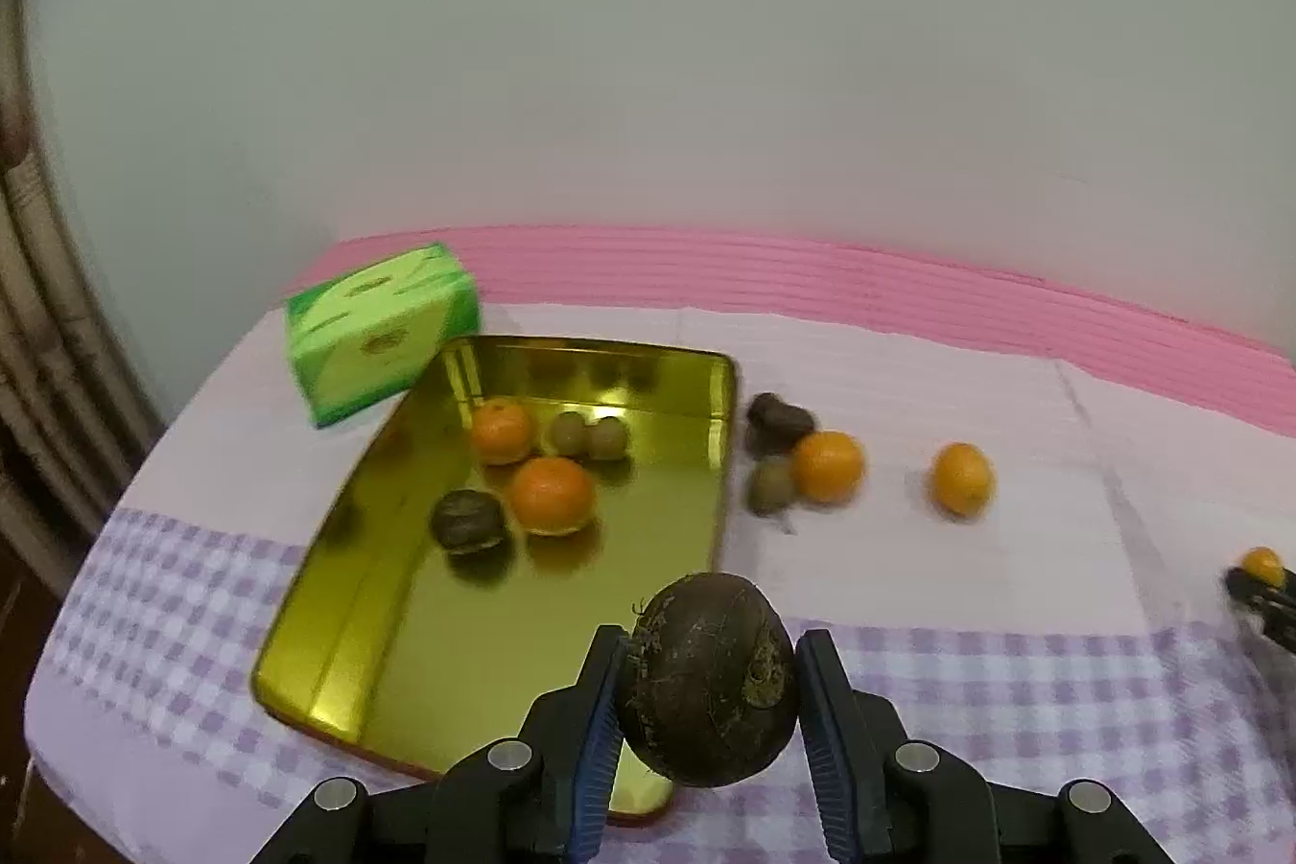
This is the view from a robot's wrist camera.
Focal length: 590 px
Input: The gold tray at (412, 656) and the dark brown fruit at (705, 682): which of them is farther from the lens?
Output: the gold tray
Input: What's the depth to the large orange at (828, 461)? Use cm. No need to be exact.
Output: 29 cm
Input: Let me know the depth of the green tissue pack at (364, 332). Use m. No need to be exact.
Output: 0.31 m
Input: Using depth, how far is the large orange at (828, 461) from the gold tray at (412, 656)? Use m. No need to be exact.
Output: 0.22 m
